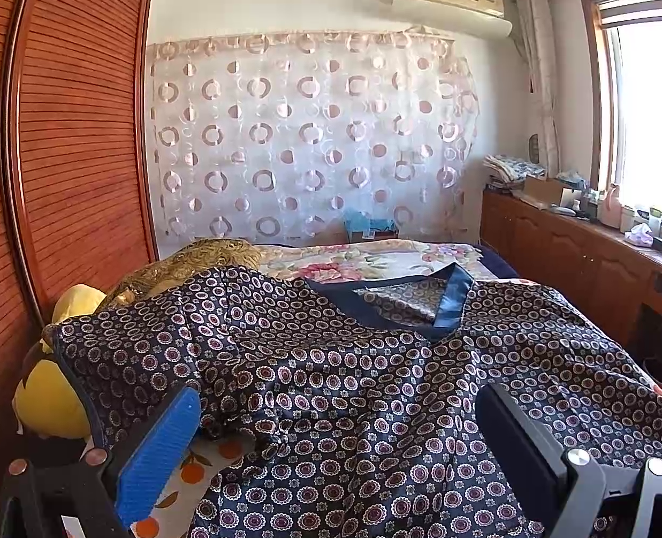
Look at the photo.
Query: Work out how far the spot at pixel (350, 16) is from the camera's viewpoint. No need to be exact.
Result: Roughly 177 cm.
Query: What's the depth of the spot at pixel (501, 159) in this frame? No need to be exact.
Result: Roughly 204 cm.
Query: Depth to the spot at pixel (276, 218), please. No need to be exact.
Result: Roughly 220 cm.
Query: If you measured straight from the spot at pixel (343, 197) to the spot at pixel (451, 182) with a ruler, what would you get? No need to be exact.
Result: Roughly 79 cm.
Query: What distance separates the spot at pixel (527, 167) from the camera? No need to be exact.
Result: Roughly 189 cm.
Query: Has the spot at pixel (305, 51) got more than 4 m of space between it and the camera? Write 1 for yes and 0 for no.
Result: 0
